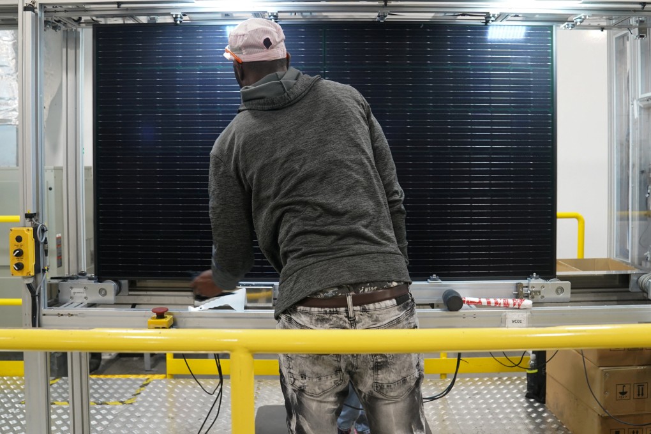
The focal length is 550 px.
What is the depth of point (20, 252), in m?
2.615
